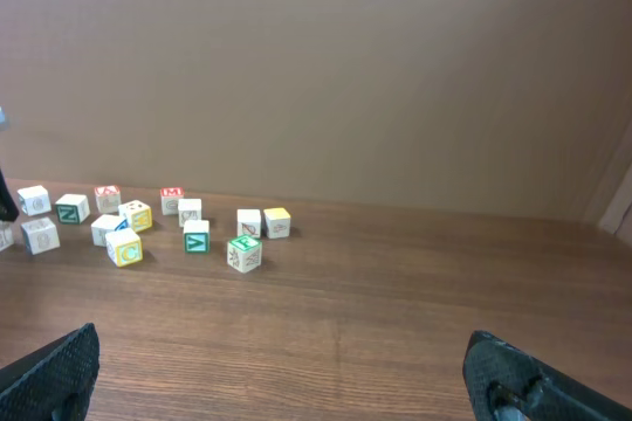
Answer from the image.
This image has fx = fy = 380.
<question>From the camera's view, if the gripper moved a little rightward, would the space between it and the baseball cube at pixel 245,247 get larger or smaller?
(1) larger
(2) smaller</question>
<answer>(1)</answer>
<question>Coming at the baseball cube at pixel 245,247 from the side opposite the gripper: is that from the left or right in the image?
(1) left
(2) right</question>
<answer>(1)</answer>
